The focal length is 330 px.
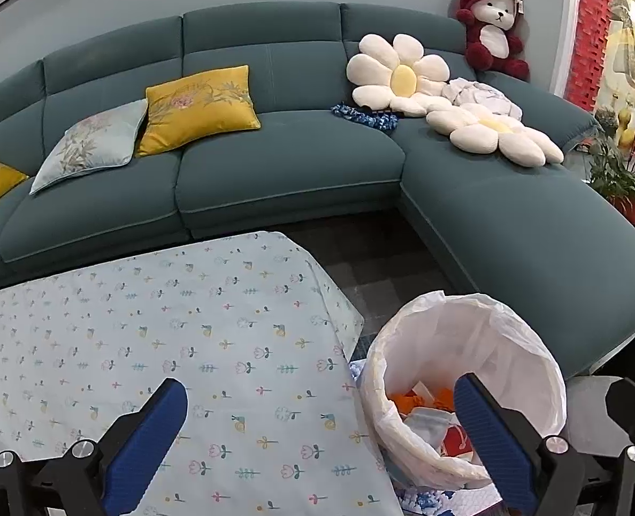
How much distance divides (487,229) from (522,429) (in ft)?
2.295

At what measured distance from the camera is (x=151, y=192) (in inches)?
33.40

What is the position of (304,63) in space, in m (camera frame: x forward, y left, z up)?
(1.249, 0.055, 0.839)

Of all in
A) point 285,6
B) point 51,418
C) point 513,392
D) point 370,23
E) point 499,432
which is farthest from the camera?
point 370,23

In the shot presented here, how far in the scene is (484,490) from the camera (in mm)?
421

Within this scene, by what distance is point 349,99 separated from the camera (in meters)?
1.308

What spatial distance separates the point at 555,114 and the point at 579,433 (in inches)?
51.72

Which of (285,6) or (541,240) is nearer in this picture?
(541,240)

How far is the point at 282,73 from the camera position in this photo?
1.231 m

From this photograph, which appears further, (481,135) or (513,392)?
(481,135)

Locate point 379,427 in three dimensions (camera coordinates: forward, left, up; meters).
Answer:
(0.303, -0.064, -0.173)

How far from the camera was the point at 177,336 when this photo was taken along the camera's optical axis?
405 millimetres

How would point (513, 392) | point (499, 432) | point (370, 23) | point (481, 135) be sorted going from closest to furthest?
point (499, 432)
point (513, 392)
point (481, 135)
point (370, 23)

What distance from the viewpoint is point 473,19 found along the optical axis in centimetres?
128.0

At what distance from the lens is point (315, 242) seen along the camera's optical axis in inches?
48.72

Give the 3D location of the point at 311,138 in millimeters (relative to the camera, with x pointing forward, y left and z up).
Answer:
(979, 20, 372)

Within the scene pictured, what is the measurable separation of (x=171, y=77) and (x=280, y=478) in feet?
4.715

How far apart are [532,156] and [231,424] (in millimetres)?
1008

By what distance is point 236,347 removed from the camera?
0.393m

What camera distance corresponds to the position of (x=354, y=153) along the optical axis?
0.960 metres

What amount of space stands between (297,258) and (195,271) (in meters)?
0.165

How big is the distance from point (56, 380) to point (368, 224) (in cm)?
118.6

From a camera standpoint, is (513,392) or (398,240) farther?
(398,240)
